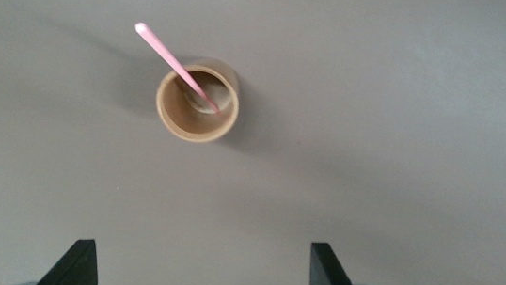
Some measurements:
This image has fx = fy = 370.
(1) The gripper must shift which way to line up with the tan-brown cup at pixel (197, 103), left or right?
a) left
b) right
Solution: a) left
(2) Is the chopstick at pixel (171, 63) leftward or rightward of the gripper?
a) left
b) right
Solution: a) left
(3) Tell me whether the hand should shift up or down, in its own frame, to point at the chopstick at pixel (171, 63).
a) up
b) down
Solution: a) up
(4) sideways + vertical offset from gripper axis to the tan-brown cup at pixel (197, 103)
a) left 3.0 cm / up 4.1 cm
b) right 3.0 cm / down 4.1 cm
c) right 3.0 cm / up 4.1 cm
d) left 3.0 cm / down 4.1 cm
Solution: a) left 3.0 cm / up 4.1 cm
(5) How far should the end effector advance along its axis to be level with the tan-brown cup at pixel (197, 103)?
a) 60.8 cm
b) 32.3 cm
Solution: b) 32.3 cm
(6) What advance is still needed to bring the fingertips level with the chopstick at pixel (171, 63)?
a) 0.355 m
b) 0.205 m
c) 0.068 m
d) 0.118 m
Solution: b) 0.205 m
